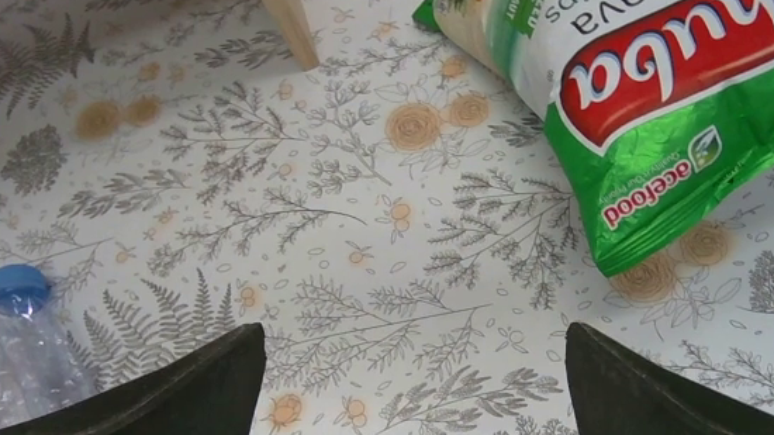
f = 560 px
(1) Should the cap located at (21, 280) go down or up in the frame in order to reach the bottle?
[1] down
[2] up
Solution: [1]
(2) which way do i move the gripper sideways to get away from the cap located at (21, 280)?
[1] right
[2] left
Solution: [1]
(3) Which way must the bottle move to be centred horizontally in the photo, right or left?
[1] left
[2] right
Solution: [2]
